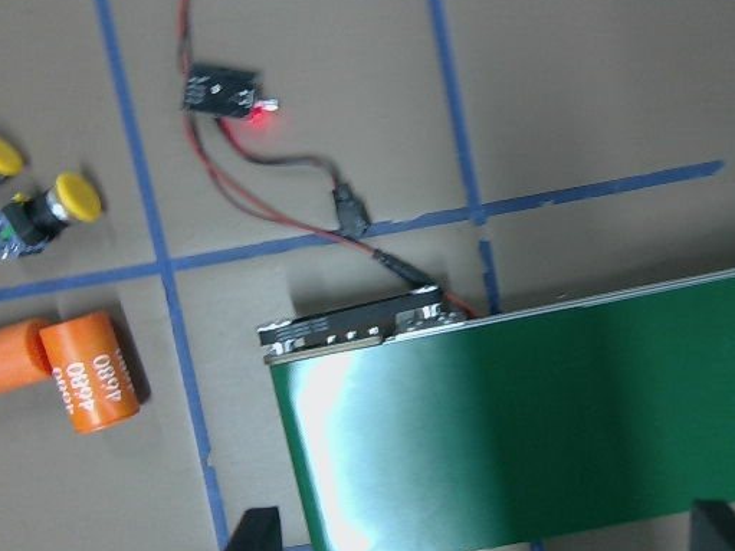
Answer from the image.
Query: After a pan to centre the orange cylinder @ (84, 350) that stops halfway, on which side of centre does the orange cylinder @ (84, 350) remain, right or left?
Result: left
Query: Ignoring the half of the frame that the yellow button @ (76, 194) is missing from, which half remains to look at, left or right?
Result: left
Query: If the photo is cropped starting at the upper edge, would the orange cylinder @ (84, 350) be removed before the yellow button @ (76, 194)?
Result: no
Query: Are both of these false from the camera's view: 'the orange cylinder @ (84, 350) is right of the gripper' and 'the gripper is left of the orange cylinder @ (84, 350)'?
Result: yes
